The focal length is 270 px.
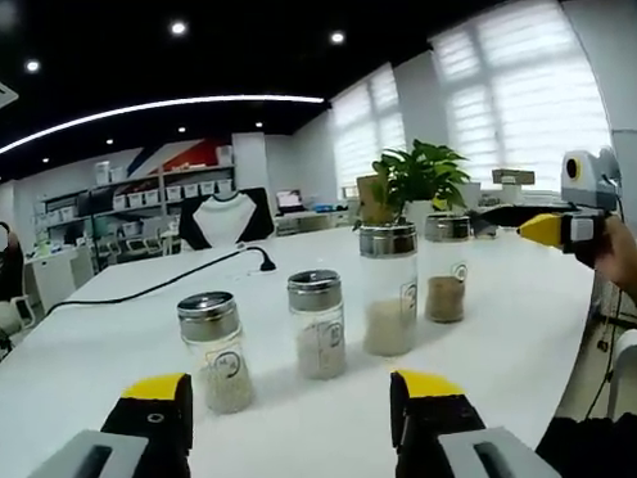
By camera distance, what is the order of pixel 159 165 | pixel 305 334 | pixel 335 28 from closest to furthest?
1. pixel 305 334
2. pixel 335 28
3. pixel 159 165

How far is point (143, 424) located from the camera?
5.3cm

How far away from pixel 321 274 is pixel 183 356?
7.23 inches

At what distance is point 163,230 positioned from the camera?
13.639ft

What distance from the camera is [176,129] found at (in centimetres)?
453.2

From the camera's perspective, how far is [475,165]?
2234 mm

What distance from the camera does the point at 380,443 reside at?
133 millimetres

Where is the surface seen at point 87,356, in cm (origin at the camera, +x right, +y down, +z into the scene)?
(-28.7, 14.4, 22.3)

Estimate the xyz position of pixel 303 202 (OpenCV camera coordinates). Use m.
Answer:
(-0.207, -0.524, 3.849)

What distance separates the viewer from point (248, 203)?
128.7cm

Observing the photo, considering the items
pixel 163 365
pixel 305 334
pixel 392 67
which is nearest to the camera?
pixel 305 334

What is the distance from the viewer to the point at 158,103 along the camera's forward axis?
2.917m

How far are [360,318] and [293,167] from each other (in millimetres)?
5610

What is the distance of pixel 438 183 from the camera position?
92.2cm

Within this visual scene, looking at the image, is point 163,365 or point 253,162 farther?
point 253,162

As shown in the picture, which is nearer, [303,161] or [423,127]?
[423,127]

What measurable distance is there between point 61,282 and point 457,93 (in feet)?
15.898

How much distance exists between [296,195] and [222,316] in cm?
345.7

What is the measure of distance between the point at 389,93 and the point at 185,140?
398.4cm

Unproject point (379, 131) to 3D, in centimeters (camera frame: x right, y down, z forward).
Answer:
(83.5, -144.0, 338.4)

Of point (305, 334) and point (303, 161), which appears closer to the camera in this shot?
point (305, 334)

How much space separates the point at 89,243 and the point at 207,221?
11.315ft

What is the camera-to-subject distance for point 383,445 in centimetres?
13.2
